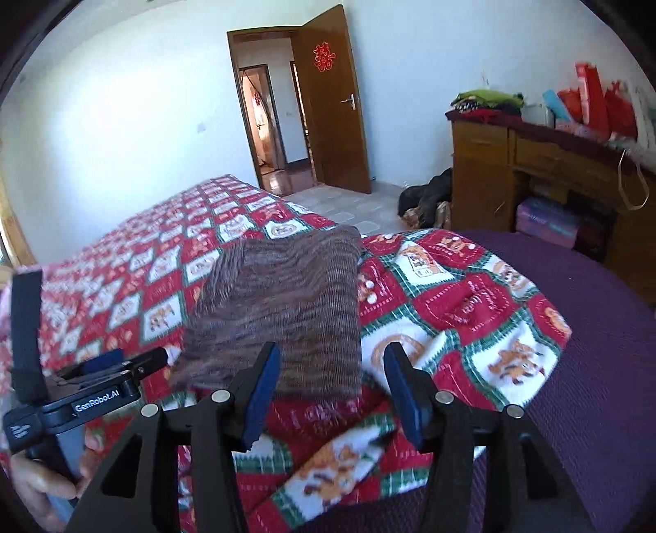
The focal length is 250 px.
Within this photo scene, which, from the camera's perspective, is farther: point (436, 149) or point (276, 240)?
point (436, 149)

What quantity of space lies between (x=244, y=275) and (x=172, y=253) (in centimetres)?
34.9

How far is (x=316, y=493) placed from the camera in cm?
11.3

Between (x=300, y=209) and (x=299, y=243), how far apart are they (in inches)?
10.92

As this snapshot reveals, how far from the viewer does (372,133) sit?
2.020 m

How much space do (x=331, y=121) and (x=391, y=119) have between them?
2.447 feet

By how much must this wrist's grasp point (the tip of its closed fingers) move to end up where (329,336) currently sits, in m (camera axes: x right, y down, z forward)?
(-0.002, 0.004, 0.055)

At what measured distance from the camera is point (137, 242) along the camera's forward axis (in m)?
0.678

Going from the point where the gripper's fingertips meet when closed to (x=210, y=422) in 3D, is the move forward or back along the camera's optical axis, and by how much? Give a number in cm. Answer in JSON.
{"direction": "back", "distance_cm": 6.7}

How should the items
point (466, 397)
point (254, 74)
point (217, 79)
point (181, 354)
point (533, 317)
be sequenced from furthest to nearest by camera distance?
1. point (254, 74)
2. point (217, 79)
3. point (181, 354)
4. point (533, 317)
5. point (466, 397)

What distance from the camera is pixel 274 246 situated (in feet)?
1.170

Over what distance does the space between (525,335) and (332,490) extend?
0.215 meters

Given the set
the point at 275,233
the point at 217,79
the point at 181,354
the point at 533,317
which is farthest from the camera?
the point at 217,79

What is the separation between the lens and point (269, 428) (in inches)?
6.55

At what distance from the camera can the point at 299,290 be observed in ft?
0.829

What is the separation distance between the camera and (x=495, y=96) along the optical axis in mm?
660

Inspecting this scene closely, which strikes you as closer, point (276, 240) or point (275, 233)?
point (276, 240)

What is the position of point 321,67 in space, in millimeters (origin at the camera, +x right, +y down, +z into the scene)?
(-98, -2171, 1863)

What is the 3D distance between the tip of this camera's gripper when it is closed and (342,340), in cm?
5.3

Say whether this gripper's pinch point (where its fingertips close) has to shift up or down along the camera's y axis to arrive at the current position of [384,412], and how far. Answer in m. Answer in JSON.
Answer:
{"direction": "down", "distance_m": 0.058}

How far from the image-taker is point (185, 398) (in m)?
0.184

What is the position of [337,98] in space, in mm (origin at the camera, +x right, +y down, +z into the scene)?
(65, -1782, 1973)

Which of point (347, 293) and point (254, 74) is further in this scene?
point (254, 74)

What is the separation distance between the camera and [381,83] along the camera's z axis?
1606 mm

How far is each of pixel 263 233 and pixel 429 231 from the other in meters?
0.305

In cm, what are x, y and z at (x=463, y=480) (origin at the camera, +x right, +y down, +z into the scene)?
(3.3, 4.9, 4.1)

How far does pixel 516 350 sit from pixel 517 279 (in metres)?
0.102
